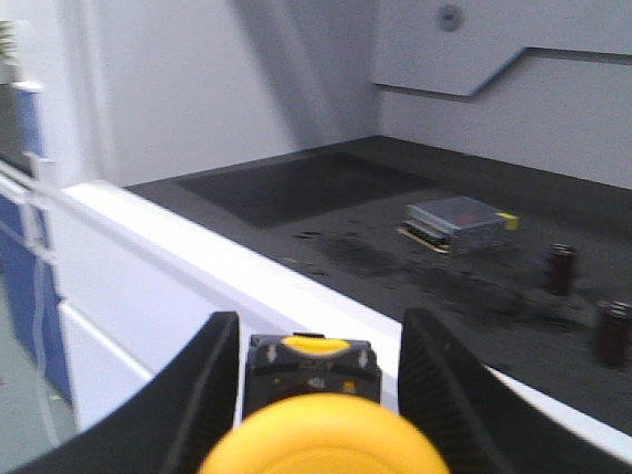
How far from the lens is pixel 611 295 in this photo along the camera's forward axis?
2.103 ft

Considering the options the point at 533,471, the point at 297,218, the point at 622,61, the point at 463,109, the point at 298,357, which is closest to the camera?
the point at 533,471

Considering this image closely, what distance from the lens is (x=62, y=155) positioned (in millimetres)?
858

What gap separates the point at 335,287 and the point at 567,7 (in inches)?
29.75

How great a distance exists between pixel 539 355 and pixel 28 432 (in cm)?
155.6

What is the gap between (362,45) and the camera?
1278 mm

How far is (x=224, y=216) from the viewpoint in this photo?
0.818m

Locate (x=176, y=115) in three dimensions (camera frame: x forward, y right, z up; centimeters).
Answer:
(97.1, -24.9, 21.7)

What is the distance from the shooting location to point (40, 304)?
61.35 inches

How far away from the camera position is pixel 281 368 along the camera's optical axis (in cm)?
11.3

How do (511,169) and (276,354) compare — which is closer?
(276,354)

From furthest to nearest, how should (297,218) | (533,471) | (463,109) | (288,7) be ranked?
(463,109) > (288,7) > (297,218) > (533,471)

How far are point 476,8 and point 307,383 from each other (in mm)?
1168

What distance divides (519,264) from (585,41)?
543 mm

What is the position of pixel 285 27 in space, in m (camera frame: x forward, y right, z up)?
(1.097, -0.062, 0.426)

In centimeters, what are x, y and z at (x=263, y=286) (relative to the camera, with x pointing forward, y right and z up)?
(58.7, -5.6, -5.3)

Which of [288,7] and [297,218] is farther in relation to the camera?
[288,7]

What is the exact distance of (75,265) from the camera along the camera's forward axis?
3.051ft

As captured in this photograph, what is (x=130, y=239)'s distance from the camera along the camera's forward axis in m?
0.740

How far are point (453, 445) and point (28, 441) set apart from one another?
1.785 metres

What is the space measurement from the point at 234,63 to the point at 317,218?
1.296ft

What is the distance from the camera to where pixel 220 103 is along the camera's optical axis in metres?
1.033

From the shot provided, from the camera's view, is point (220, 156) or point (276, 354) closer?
point (276, 354)
